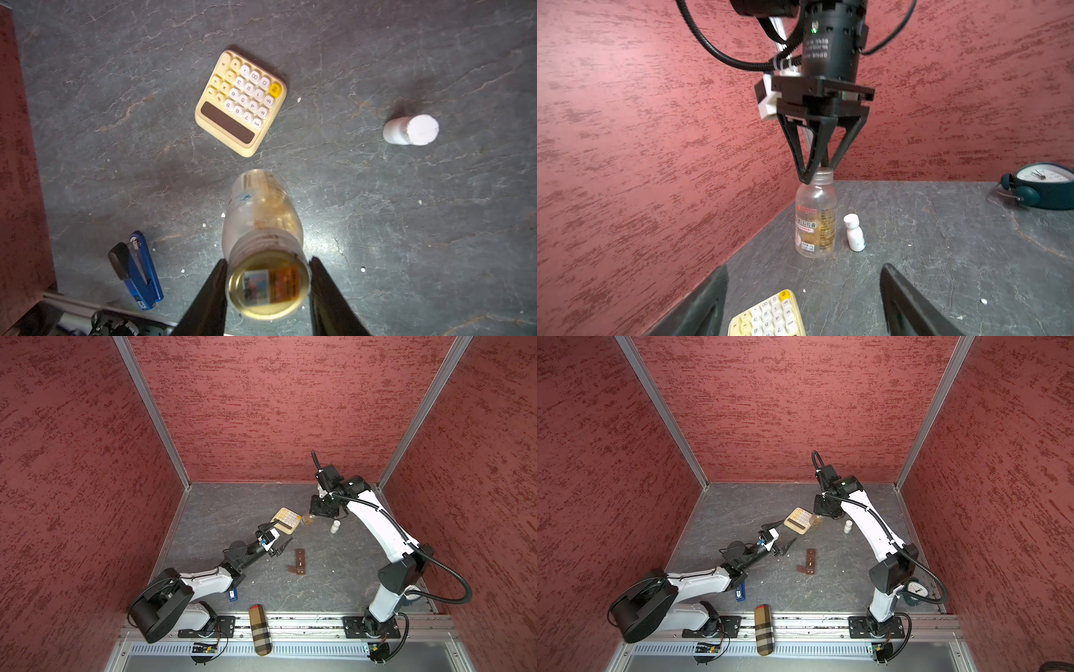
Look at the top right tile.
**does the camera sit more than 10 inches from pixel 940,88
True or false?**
true

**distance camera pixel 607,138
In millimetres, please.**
about 393 millimetres

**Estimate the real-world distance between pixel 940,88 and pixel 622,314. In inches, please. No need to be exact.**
about 37 inches

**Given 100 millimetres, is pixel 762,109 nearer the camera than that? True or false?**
false

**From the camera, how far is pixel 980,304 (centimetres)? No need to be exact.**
about 27 centimetres

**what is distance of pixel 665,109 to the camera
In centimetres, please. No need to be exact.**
about 47 centimetres

